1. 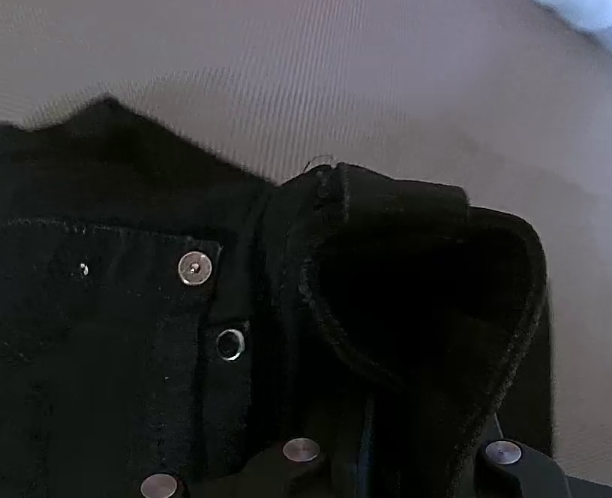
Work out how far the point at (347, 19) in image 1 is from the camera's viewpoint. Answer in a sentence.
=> The point at (347, 19) in image 1 lies at roughly 274 mm from the camera.
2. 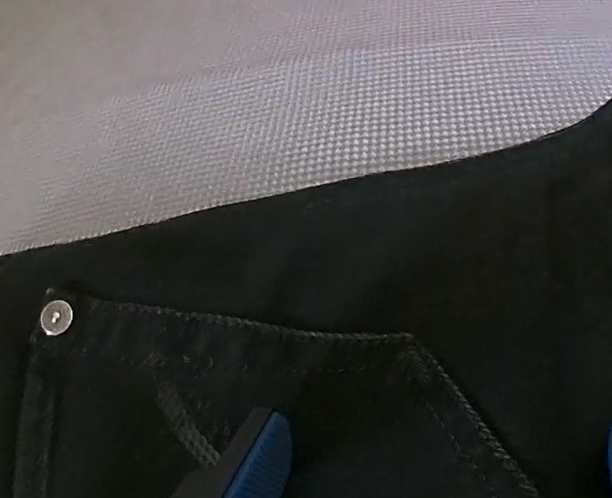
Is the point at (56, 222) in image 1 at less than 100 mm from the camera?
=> No.
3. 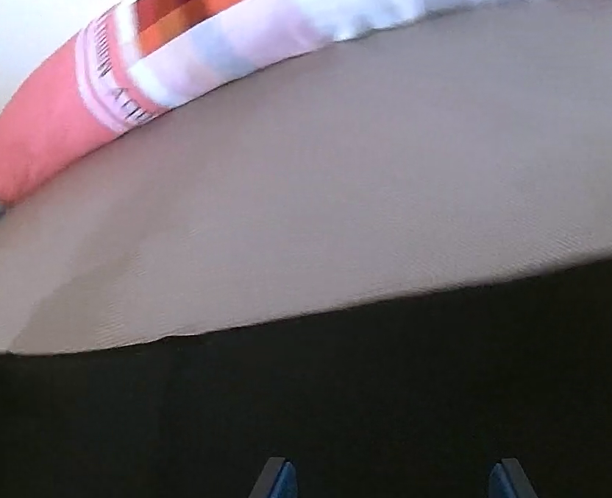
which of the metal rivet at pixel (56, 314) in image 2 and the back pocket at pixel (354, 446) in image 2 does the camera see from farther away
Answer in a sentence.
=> Between the metal rivet at pixel (56, 314) in image 2 and the back pocket at pixel (354, 446) in image 2, the object deeper in the scene is the metal rivet.
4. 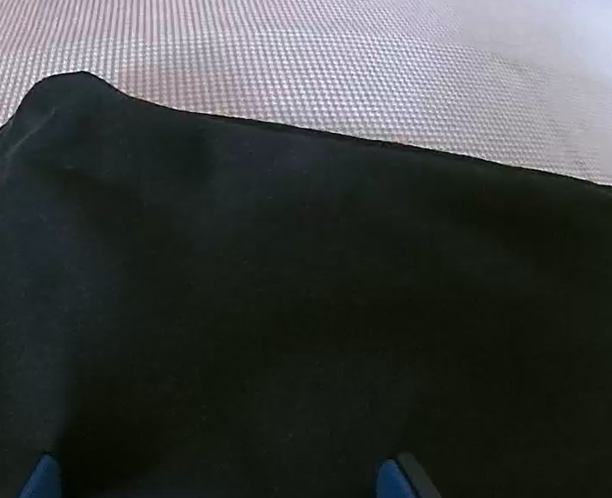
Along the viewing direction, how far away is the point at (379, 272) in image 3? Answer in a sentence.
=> The point at (379, 272) in image 3 sits 226 mm from the camera.
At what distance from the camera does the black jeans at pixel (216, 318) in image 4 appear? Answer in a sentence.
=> Measured from the camera, the black jeans at pixel (216, 318) in image 4 is 125 mm away.
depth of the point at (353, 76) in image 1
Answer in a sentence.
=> The point at (353, 76) in image 1 sits 261 mm from the camera.
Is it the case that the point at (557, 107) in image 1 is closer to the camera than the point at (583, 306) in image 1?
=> No.
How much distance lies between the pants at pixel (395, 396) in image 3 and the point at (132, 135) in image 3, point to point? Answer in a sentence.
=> The actual distance between the pants at pixel (395, 396) in image 3 and the point at (132, 135) in image 3 is close to 491 mm.
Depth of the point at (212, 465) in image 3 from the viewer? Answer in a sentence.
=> The camera is separated from the point at (212, 465) in image 3 by 192 mm.
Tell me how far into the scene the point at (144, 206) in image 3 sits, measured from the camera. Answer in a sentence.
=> The distance from the camera to the point at (144, 206) in image 3 is 392 mm.
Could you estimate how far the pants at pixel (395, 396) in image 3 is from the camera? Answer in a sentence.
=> In camera coordinates, the pants at pixel (395, 396) in image 3 has a depth of 177 mm.
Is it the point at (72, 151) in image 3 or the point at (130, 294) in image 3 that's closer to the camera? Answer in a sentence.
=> Of the point at (72, 151) in image 3 and the point at (130, 294) in image 3, the lower depth value goes to the point at (130, 294) in image 3.
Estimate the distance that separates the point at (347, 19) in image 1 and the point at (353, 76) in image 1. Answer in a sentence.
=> As the crow flies, the point at (347, 19) in image 1 to the point at (353, 76) in image 1 is 49 mm.
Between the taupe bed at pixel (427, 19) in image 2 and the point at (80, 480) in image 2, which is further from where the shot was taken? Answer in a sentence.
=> In terms of distance to the camera, between the point at (80, 480) in image 2 and the taupe bed at pixel (427, 19) in image 2 the larger belongs to the taupe bed at pixel (427, 19) in image 2.
